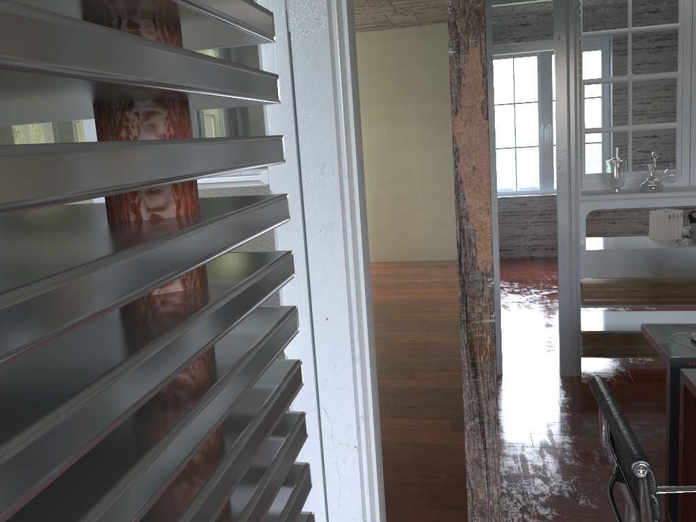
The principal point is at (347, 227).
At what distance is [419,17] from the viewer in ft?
22.7

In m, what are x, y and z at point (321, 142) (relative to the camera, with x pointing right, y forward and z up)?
(-0.06, 1.45, 0.20)

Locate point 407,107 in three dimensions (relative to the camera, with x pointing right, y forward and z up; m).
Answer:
(0.76, 7.68, 1.53)

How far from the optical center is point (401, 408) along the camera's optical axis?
3.72 metres

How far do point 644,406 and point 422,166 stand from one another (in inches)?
184

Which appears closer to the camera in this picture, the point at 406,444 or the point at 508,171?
the point at 406,444

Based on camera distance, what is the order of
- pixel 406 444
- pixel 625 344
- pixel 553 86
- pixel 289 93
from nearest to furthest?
1. pixel 289 93
2. pixel 406 444
3. pixel 625 344
4. pixel 553 86

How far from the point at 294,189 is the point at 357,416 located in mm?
608

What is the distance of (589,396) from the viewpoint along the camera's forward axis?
371cm

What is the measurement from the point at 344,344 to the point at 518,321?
13.3ft

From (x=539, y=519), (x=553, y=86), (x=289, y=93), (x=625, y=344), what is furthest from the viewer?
(x=553, y=86)

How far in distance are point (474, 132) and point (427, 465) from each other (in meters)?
2.40

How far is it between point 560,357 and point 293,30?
10.9 ft

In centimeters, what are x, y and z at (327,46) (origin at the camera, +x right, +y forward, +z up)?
(-5, 141, 42)

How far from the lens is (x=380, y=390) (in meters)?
4.01

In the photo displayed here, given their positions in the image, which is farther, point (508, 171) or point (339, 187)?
point (508, 171)

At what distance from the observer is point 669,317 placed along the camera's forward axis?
4139 millimetres

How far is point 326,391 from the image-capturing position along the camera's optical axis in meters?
1.55

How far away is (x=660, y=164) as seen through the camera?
4.05m

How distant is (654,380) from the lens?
3.88 m

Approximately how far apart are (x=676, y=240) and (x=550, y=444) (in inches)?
63.0

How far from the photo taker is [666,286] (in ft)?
12.6

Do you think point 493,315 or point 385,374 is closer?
point 493,315
